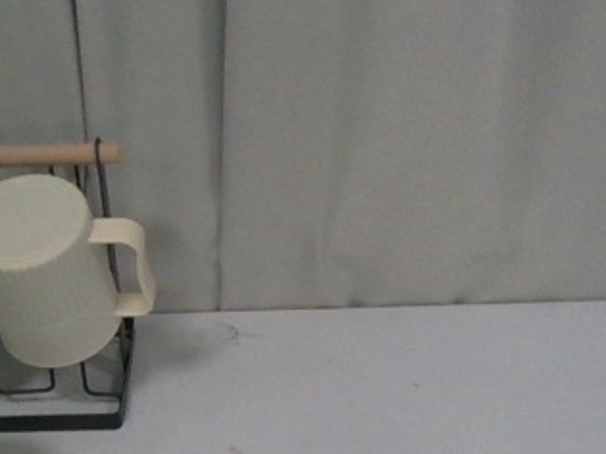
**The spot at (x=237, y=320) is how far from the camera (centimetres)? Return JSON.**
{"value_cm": 62.0}

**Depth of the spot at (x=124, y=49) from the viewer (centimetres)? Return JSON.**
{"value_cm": 50.2}

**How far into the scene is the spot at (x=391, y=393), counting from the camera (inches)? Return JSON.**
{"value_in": 21.3}

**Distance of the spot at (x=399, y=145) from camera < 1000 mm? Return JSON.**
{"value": true}

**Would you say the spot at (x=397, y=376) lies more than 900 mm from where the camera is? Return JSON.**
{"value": false}

